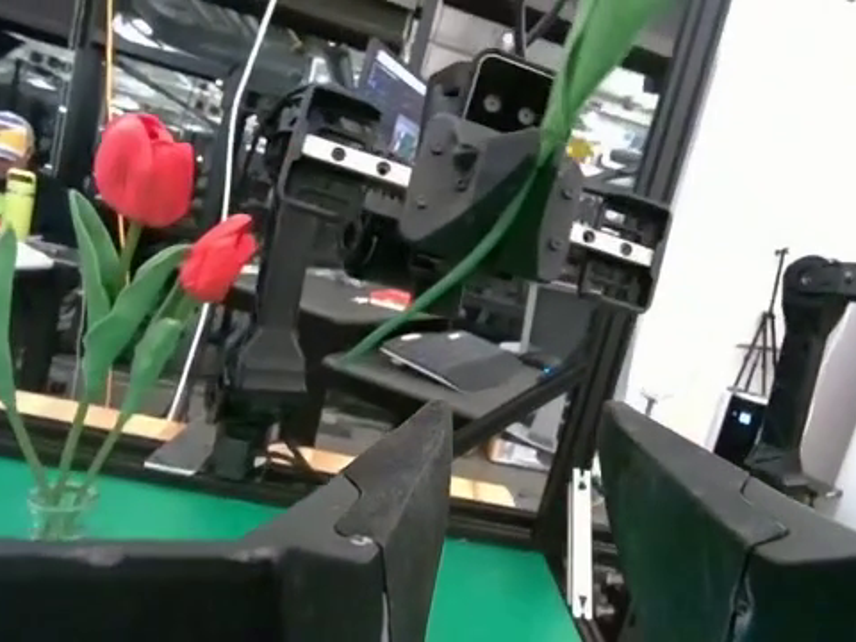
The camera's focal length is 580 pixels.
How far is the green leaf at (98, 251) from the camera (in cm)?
28.7
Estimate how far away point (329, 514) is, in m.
0.063
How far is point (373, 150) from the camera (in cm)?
26.6
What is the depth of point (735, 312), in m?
3.310
